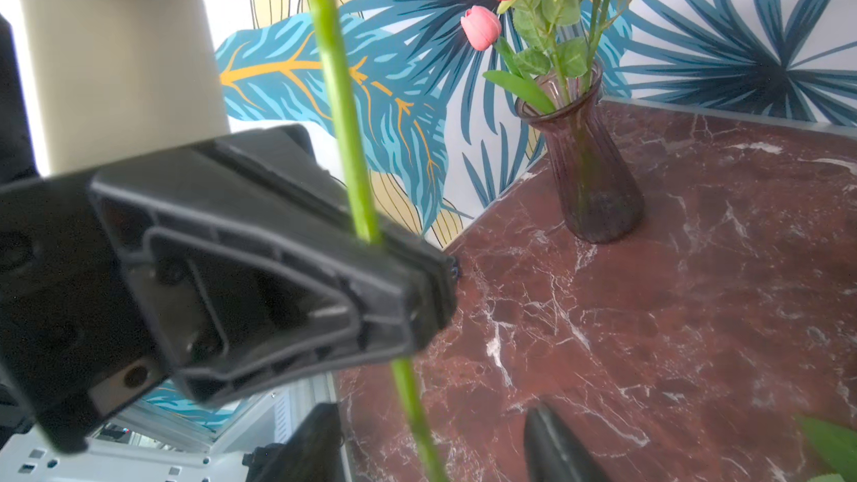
> Camera view: the dark purple vase at x=599, y=194 left or right of the gripper?
right
> Camera view: the pink bud at x=480, y=23 left or right of the gripper?
right
> Camera view: the green stem at x=367, y=225 left or right of the gripper?
left
